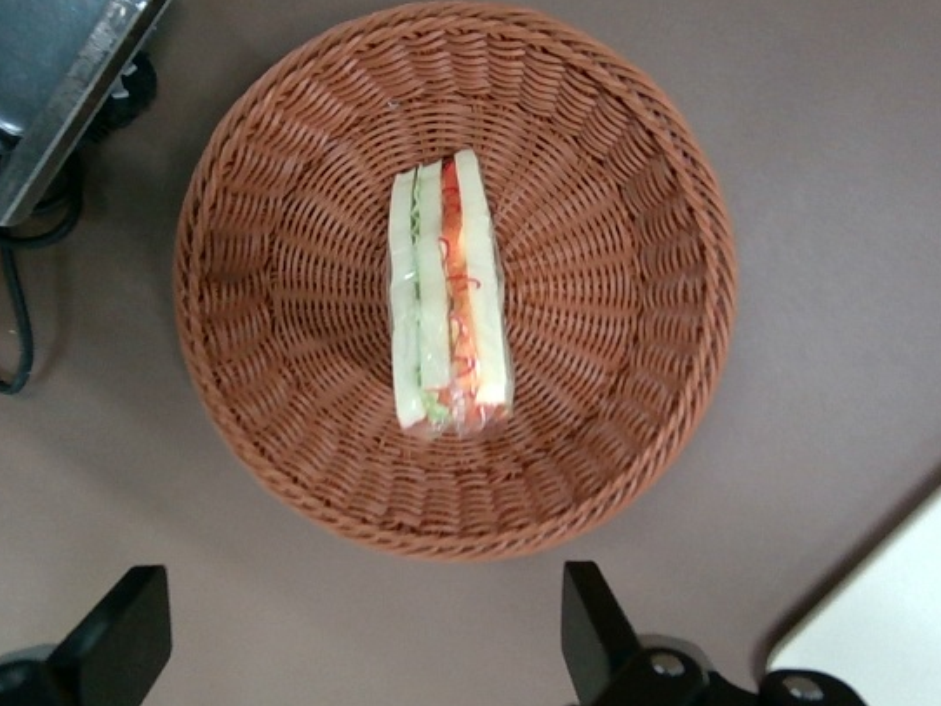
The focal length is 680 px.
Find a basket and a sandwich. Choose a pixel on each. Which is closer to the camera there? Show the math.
Basket: at (277, 432), depth ≈ 39.3 cm
Sandwich: at (449, 296), depth ≈ 31.0 cm
Comparison: 31.0 < 39.3
Closer: sandwich
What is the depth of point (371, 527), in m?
0.385
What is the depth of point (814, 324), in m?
0.395
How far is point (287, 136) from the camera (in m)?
0.360
